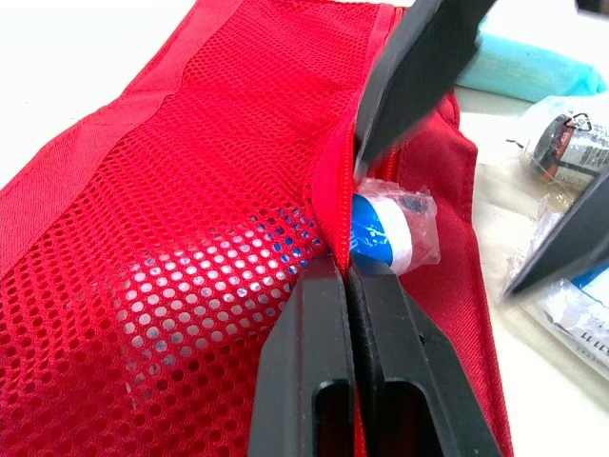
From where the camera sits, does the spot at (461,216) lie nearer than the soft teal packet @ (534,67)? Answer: yes
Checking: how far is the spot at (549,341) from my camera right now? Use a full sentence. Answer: The camera is separated from the spot at (549,341) by 13.2 cm.
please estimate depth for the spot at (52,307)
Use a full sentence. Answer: From the look of it, the spot at (52,307) is 9.5 cm from the camera.
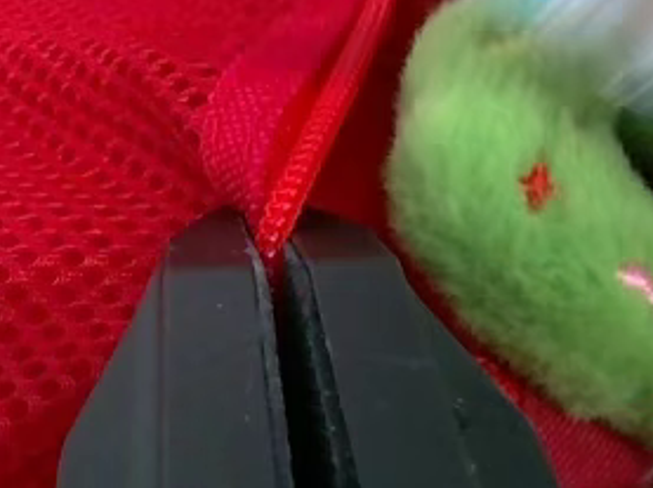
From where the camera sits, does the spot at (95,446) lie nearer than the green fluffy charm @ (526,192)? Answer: yes
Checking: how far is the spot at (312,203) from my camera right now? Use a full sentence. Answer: The camera is separated from the spot at (312,203) by 10.3 cm.
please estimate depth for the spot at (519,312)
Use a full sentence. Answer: From the look of it, the spot at (519,312) is 10.3 cm from the camera.
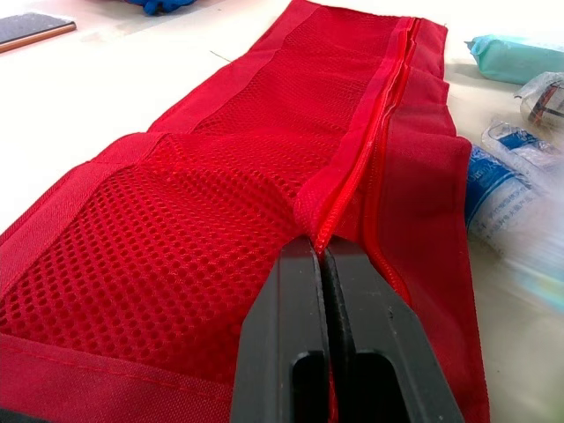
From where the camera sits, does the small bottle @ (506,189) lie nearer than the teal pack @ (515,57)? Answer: yes
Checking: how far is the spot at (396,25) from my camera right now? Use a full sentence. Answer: The camera is separated from the spot at (396,25) by 29.1 cm.
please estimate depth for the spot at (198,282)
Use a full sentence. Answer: From the look of it, the spot at (198,282) is 10.3 cm from the camera.
